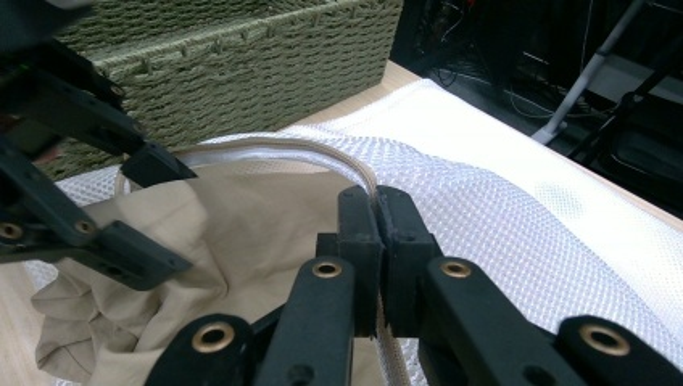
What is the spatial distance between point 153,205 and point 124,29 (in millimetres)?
391

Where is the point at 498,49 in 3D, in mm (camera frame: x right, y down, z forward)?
(806, -738, 1767)

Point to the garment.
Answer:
(234, 234)

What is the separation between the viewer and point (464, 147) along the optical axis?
39.0 centimetres

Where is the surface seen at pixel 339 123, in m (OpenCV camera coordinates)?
(-0.001, -0.079, 0.391)

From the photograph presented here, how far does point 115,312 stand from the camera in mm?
165

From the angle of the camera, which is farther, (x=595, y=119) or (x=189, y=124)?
(x=595, y=119)

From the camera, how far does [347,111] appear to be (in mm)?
411

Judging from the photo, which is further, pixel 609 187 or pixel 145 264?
pixel 609 187

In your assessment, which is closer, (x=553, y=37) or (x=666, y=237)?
(x=666, y=237)

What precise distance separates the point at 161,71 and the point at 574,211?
0.382m

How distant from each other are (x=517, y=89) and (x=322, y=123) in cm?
181.9

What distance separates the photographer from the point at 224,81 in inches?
11.21

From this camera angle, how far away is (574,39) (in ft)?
5.597

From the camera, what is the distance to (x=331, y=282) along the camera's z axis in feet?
0.226

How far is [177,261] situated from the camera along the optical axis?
154 millimetres

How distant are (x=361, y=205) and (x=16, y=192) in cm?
11.5

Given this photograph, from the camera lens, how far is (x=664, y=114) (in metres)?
0.920
